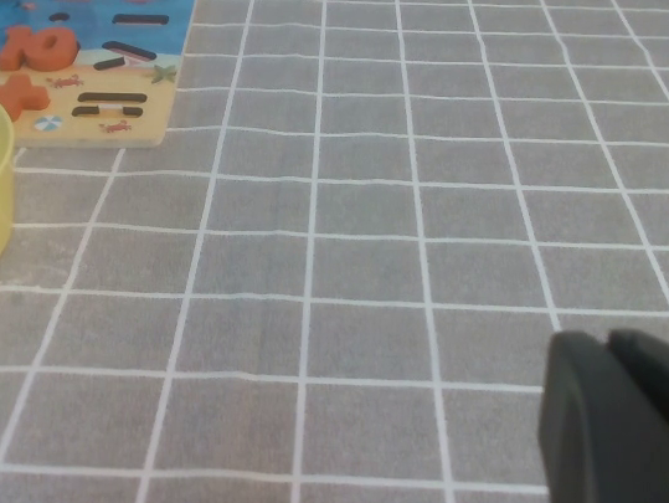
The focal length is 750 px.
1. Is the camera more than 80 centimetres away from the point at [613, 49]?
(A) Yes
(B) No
(B)
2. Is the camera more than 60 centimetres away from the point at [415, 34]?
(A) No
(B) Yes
(A)
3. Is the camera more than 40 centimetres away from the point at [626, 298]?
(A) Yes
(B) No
(B)
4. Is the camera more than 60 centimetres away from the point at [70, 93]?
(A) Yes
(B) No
(B)
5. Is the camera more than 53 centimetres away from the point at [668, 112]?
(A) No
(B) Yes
(A)
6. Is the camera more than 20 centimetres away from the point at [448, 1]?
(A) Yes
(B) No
(A)
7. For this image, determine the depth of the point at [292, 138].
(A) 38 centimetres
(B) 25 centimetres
(A)
